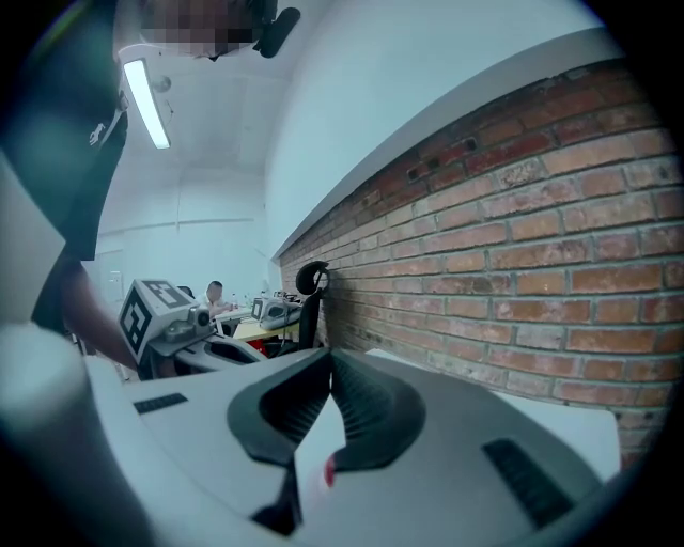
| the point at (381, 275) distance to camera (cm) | 60 |
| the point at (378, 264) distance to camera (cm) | 61 |
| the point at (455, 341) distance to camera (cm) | 36 |
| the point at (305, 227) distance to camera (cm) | 102 |
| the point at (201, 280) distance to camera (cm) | 174 |
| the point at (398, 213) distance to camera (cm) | 50 |
